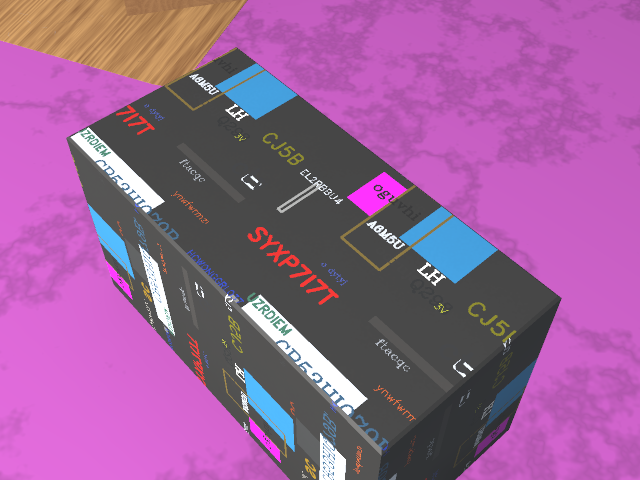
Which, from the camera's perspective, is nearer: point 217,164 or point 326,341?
point 326,341

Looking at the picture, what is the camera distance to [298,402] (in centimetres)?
19.8

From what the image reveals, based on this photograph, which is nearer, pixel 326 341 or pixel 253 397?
pixel 326 341

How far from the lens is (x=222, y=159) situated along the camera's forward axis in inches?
8.90

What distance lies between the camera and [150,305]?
26.1 cm

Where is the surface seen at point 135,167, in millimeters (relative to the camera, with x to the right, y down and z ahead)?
(-49, -19, 224)

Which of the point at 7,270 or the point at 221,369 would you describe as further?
the point at 7,270

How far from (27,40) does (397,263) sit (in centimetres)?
24.1

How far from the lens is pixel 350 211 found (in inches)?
8.45

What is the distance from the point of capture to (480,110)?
1.125ft

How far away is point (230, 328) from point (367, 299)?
36mm

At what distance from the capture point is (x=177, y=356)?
270 millimetres

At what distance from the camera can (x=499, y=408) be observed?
0.741 feet

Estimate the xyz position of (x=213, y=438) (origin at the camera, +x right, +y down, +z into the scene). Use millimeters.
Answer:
(-32, 60, 252)

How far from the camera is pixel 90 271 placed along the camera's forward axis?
29.1 centimetres

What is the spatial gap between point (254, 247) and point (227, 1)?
0.21m

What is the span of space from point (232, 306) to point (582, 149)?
188 mm

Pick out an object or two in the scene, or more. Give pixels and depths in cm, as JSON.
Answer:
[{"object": "box", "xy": [309, 279], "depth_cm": 20.1}]
